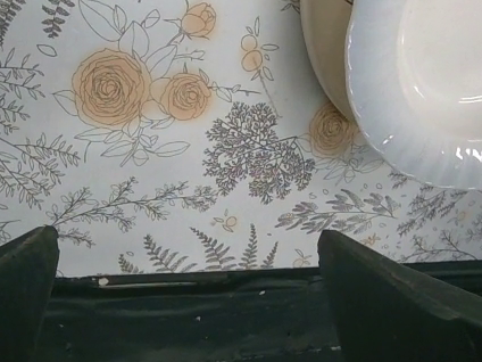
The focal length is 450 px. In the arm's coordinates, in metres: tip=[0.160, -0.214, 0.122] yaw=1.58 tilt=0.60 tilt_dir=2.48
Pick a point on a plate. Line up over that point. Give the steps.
Plate: pixel (456, 33)
Spot straight below the gripper: (110, 144)
Error right in the picture ≈ 0.182 m
Error up in the picture ≈ 0.056 m
Picture right, in the arm's axes = (cos(yaw), sin(yaw)) = (cos(1.58), sin(1.58)) = (-0.009, 1.000)
Picture up, in the arm's axes = (-sin(yaw), cos(yaw)) = (-1.000, -0.009)
Move = error right × picture right + error up × picture up = 0.182 × (-0.009, 1.000) + 0.056 × (-1.000, -0.009) = (-0.058, 0.181) m
Target = tip + move = (0.160, -0.214) + (-0.058, 0.181) = (0.102, -0.033) m
Length of the move = √((-0.058)² + 0.181²) = 0.190 m
Already lined up (within 0.02 m)? 0.190 ≥ 0.02, so no
